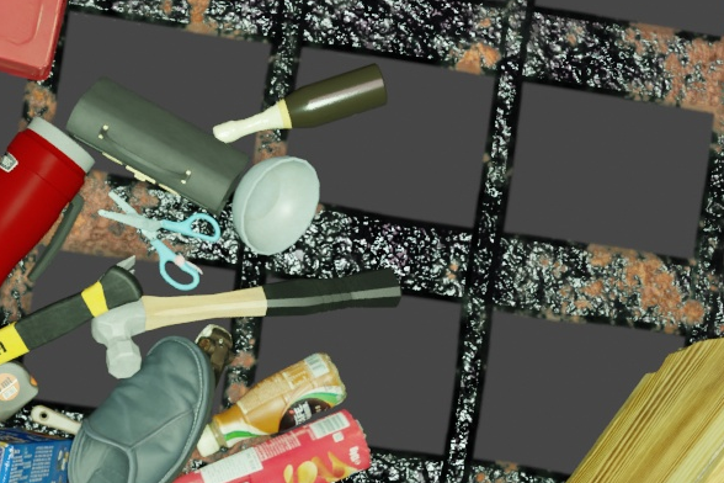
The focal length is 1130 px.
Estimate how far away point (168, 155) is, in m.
1.07
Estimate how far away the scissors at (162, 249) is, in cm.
120.5
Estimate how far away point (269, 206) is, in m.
1.16
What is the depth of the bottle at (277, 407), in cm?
119.0
